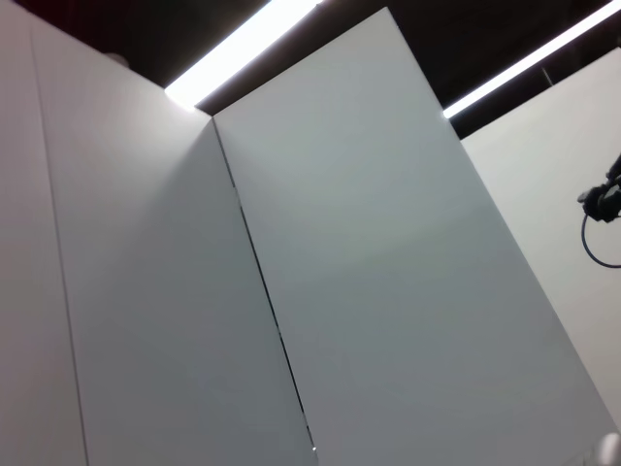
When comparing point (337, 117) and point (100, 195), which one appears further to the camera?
point (337, 117)

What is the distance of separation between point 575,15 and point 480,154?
59.81 inches

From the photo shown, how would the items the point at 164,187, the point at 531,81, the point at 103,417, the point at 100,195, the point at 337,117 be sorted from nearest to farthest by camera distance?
the point at 103,417 → the point at 100,195 → the point at 164,187 → the point at 337,117 → the point at 531,81

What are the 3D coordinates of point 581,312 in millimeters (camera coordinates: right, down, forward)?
(1080, 298, 2323)

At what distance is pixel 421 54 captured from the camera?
154.14 inches

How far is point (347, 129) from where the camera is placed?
1.043 metres

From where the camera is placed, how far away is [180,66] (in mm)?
3707

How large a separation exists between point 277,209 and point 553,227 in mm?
1913

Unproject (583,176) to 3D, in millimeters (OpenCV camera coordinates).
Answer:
(1226, -261, 2621)

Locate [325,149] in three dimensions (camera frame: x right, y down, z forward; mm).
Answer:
(38, -153, 1050)

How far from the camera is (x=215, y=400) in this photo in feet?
2.504

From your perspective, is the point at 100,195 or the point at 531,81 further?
the point at 531,81

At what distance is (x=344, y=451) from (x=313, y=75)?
2.196ft

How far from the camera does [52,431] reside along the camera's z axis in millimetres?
552

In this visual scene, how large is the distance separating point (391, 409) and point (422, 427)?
0.050m

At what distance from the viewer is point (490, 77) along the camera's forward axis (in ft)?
13.298

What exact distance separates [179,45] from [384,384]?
10.297 ft

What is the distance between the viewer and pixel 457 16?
12.048 feet

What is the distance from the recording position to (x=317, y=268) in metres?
0.979

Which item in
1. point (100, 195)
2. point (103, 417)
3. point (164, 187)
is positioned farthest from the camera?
point (164, 187)

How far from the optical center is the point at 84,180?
2.554ft

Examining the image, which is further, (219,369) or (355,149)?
(355,149)

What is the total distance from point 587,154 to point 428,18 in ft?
4.805
